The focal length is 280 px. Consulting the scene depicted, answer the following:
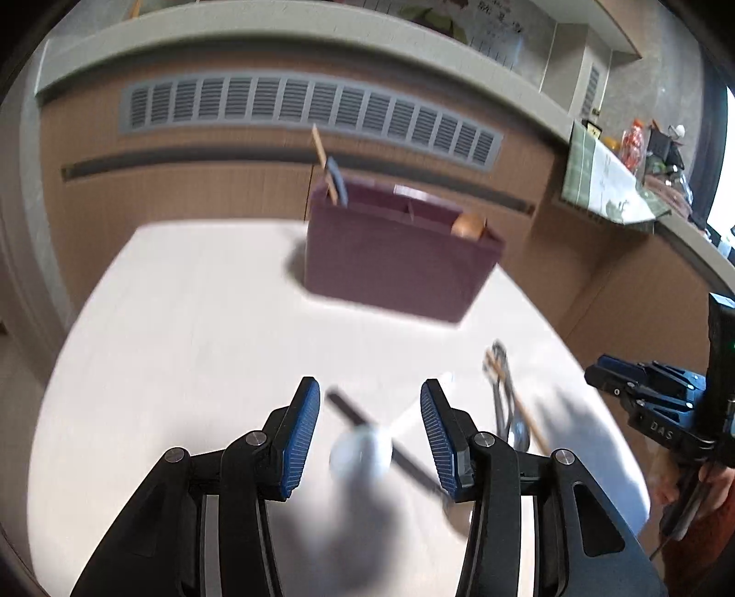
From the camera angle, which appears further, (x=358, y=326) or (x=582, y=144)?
(x=582, y=144)

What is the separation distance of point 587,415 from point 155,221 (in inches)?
25.36

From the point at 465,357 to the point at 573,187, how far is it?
1.416 feet

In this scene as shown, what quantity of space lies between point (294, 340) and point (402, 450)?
12.7 cm

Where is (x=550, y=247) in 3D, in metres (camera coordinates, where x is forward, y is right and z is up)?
(0.573, 0.443, 0.152)

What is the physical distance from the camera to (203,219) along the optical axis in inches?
13.99

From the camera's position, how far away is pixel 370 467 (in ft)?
0.549

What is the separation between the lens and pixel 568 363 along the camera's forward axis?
0.304m

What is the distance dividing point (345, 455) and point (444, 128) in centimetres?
43.5

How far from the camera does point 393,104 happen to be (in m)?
0.315

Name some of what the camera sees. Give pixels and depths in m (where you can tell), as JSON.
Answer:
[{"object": "purple utensil caddy", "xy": [394, 256], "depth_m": 0.250}, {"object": "wooden spoon", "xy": [468, 225], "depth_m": 0.288}, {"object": "wooden chopstick", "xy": [524, 412], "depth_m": 0.229}, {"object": "dark-handled utensil", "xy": [414, 470], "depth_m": 0.171}, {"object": "counter", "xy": [693, 243]}, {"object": "blue handle", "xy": [338, 181], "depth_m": 0.262}]

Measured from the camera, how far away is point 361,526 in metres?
0.134

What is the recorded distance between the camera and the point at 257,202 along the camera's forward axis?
368mm

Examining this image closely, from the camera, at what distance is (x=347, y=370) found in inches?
8.96

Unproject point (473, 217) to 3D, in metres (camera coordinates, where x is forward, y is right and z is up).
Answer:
(0.288, 0.118, 0.103)

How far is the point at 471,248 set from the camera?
0.240m

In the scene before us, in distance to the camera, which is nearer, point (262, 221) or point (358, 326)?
point (358, 326)

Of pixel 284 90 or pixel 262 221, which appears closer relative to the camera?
pixel 284 90
